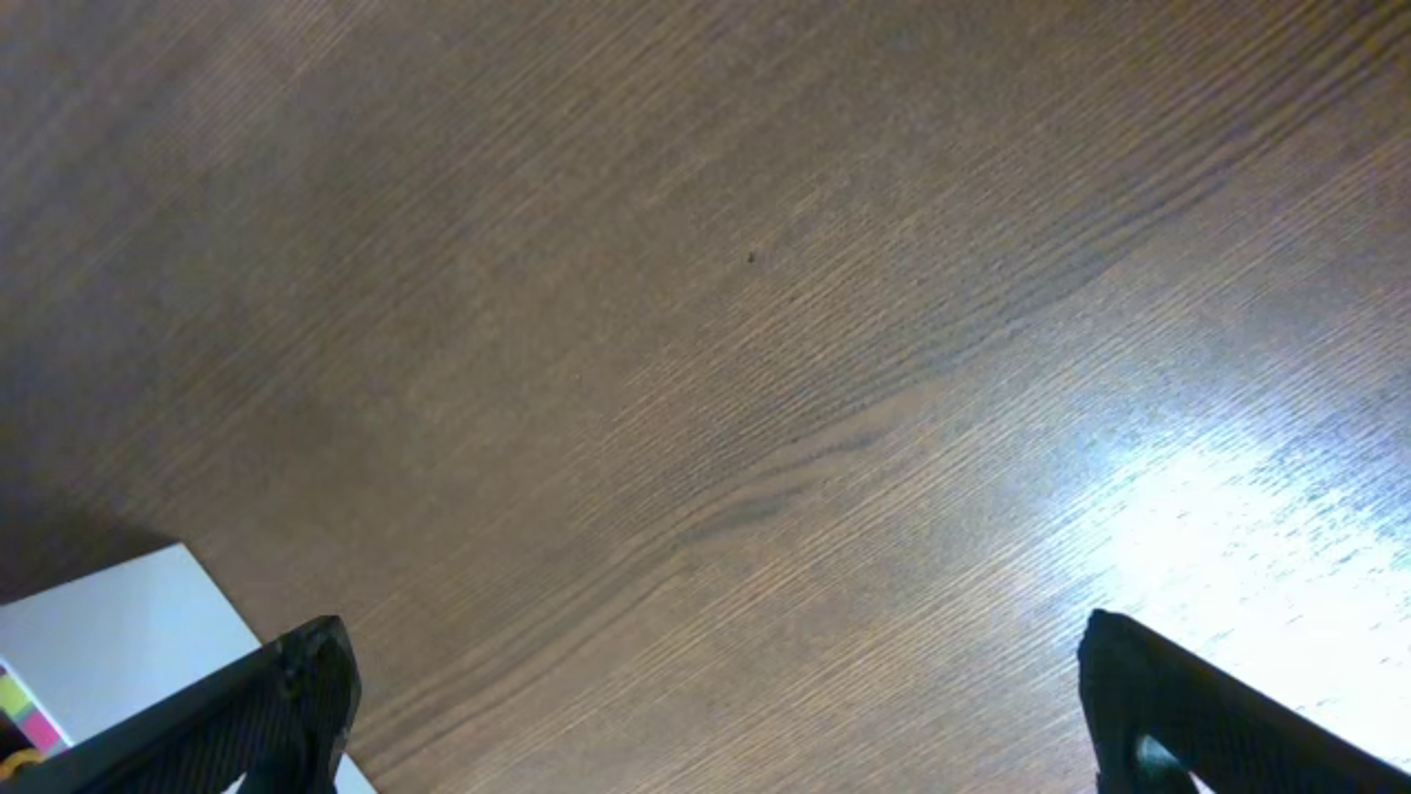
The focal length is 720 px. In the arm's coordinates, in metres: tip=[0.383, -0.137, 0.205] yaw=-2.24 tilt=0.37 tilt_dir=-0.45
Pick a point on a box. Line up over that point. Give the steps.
Box: pixel (111, 629)
Spot straight below the gripper: (744, 443)
Offset right in the image ≈ -0.248 m
Offset up in the image ≈ -0.072 m
Image right, in the arm's axes = (cos(yaw), sin(yaw)) = (cos(-2.24), sin(-2.24)) = (-0.620, -0.784)
Image up, in the arm's axes = (-sin(yaw), cos(yaw)) = (0.784, -0.620)
Move = offset right * image right + offset up * image up = -0.248 * (-0.620, -0.784) + (-0.072) * (0.784, -0.620) = (0.097, 0.239) m
Target = tip + move = (0.383, -0.137) + (0.097, 0.239) = (0.480, 0.102) m
Length of the move = sqrt(0.097^2 + 0.239^2) = 0.258 m
Lined up before moving (within 0.02 m)? 0.258 >= 0.02, so no
